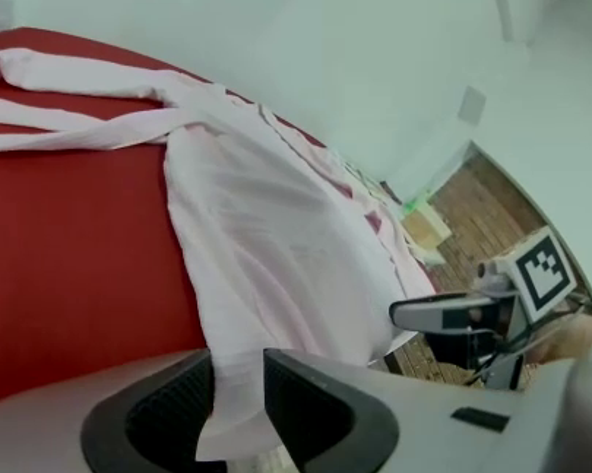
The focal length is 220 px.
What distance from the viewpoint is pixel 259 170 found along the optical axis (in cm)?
24.5

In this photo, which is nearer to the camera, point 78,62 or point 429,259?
point 78,62

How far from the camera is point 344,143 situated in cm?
108.0

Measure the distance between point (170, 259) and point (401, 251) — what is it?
47.0cm

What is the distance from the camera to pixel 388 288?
32.4 centimetres

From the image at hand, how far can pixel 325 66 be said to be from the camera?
73.6 cm

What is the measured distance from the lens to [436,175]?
4.696ft

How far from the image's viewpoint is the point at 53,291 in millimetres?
61

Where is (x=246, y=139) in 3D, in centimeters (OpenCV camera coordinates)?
(-5.9, -12.5, 26.5)

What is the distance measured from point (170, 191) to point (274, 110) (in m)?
0.778

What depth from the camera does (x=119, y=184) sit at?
0.406 feet

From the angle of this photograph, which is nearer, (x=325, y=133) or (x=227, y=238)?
(x=227, y=238)

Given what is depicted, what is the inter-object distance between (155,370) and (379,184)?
57.54 inches

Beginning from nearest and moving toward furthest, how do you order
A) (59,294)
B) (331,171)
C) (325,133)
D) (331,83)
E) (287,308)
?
(59,294)
(287,308)
(331,171)
(331,83)
(325,133)

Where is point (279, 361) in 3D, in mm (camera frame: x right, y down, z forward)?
(-5, 54, 88)

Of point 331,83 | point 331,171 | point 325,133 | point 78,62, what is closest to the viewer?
point 78,62

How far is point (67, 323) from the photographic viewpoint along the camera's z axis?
6.0cm

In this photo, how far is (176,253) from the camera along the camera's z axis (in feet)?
0.413

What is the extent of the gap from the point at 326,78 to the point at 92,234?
0.949m

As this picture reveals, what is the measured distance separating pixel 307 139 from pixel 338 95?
0.863 feet

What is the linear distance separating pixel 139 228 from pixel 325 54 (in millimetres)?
904

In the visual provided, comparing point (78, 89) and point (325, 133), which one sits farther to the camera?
point (325, 133)

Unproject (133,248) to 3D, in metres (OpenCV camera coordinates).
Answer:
(-0.093, 0.007, 0.105)
